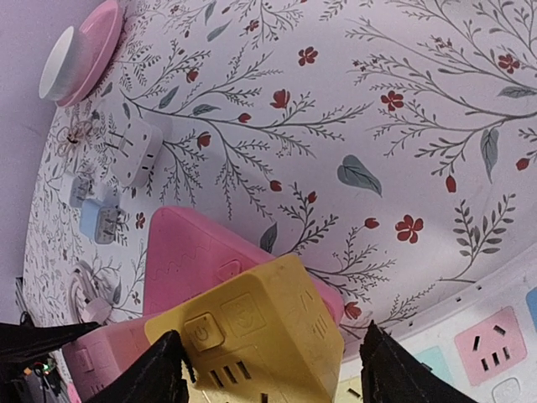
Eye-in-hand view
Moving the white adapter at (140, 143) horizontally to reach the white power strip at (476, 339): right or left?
right
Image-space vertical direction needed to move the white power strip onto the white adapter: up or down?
up
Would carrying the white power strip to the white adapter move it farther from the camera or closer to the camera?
farther
